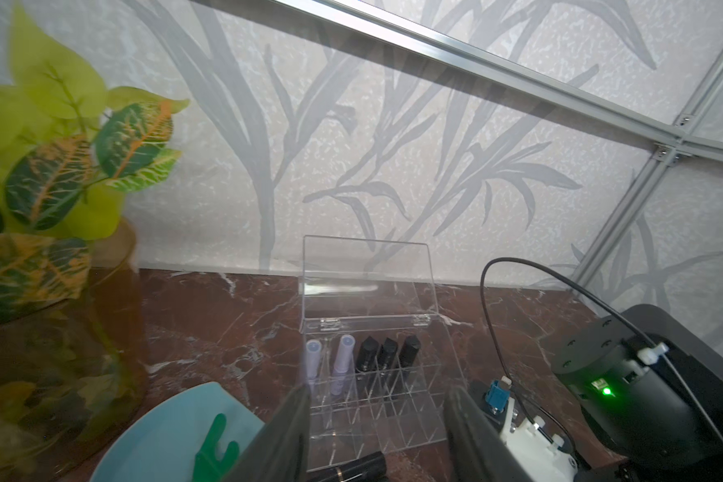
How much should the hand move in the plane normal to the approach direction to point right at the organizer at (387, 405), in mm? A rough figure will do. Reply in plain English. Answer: Approximately 14 mm right and 235 mm down.
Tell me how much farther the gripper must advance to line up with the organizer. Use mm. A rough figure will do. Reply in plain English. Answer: It's 160 mm.
